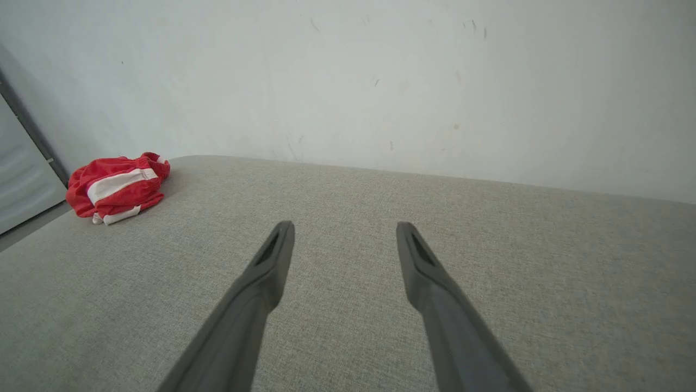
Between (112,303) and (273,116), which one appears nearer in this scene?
(112,303)

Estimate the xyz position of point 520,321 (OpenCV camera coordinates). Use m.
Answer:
(0.134, 0.098, 0.203)

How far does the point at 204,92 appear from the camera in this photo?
2.293 feet

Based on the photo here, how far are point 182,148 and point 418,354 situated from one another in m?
0.931

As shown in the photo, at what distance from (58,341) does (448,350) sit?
357 mm

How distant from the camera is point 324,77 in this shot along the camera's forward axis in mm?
549

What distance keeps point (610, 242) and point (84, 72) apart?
1.378 m

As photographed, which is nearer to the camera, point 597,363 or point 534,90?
point 597,363

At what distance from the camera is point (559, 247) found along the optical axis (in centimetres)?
26.5

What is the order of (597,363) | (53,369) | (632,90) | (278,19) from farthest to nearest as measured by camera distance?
1. (278,19)
2. (632,90)
3. (53,369)
4. (597,363)

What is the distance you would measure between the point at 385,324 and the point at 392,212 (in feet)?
0.492

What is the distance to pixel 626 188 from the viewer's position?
446 mm

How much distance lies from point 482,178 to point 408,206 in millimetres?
278

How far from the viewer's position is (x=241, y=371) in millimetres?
61

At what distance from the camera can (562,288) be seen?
0.735 ft

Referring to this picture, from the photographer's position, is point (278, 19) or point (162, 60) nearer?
point (278, 19)

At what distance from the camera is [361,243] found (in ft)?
0.947

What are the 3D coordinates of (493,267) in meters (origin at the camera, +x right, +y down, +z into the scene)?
(0.138, 0.068, 0.250)

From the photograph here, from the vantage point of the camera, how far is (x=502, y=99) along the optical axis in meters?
0.449

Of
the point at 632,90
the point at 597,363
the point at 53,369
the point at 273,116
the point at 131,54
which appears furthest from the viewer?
the point at 131,54

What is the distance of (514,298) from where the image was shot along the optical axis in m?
0.221

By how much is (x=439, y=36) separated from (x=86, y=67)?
1.098 meters

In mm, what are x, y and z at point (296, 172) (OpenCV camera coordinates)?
(-89, -38, 475)
